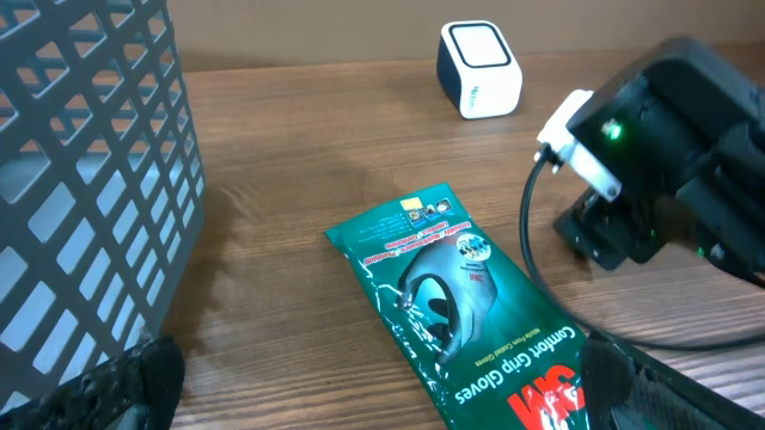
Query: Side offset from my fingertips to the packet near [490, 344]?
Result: Right by 8.0 cm
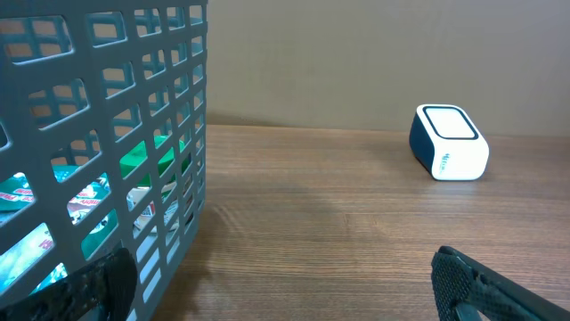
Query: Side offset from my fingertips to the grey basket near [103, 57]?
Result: Left by 8.3 cm
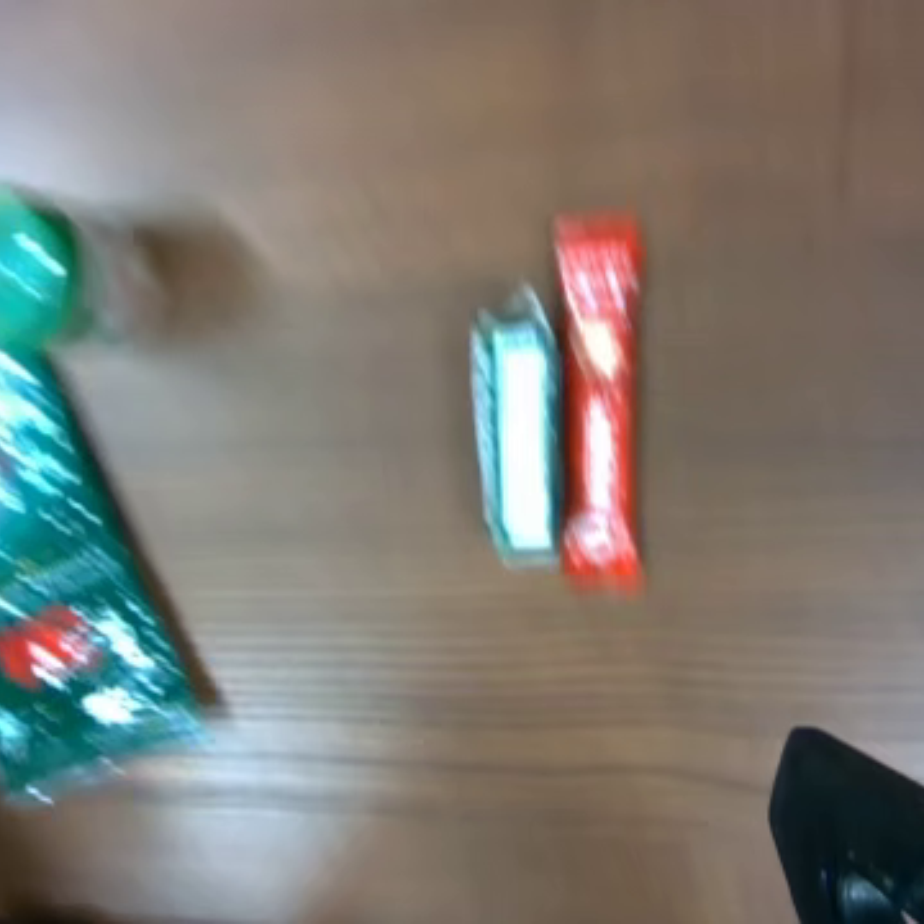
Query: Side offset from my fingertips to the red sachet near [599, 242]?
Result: Right by 9.3 cm
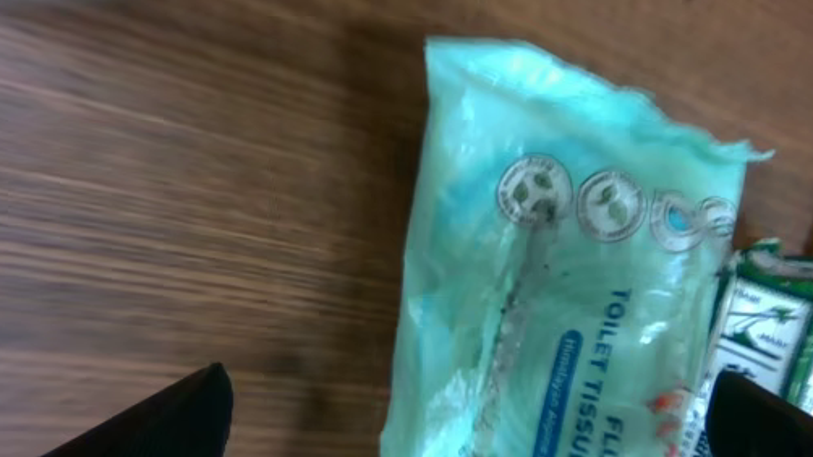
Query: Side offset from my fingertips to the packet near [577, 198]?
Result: Right by 2.1 cm
